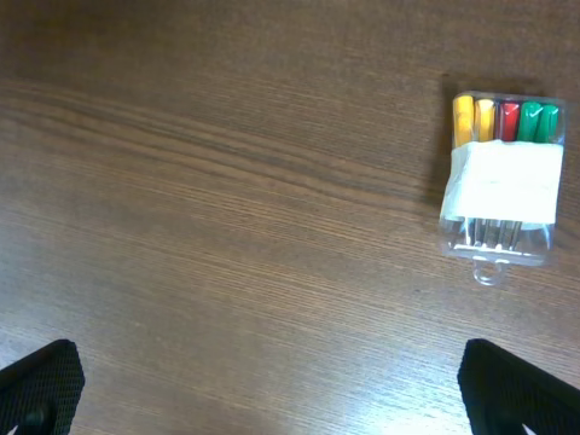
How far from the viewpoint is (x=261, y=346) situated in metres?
0.306

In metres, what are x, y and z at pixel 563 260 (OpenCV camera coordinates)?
(0.196, 0.031, 0.293)

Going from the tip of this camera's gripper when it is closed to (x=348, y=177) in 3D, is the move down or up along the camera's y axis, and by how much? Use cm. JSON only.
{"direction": "up", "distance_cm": 6.5}

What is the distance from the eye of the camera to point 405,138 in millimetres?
293

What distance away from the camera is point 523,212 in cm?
25.7

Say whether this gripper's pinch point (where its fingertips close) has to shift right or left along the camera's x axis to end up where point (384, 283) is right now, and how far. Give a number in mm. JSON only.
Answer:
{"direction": "right", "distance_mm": 77}

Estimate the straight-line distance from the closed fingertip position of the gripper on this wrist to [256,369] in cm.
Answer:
23.0

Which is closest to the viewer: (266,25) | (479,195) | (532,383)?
(532,383)

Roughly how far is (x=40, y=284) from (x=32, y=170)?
94mm

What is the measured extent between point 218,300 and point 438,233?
174 mm

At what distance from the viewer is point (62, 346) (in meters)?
0.086

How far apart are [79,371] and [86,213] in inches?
9.63

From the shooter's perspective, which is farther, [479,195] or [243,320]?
[243,320]

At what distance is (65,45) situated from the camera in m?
0.300

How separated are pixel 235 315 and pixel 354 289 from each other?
0.311 ft

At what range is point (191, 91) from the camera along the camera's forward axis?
0.298m

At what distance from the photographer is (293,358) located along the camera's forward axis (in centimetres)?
30.6

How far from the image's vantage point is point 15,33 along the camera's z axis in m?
0.301

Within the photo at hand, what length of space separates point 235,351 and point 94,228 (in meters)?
0.149

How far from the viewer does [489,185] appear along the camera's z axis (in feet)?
0.844

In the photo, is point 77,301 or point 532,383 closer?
point 532,383

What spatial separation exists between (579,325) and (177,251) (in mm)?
302

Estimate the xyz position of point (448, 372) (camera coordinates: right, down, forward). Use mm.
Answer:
(119, 117, 301)

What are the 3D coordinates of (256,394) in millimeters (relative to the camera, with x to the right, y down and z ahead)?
(-27, 140, 309)

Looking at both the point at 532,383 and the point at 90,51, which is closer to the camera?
the point at 532,383

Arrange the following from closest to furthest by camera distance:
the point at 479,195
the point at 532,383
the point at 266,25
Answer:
the point at 532,383 < the point at 479,195 < the point at 266,25

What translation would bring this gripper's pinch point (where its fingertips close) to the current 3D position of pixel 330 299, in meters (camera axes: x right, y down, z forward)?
(0.037, 0.028, 0.207)
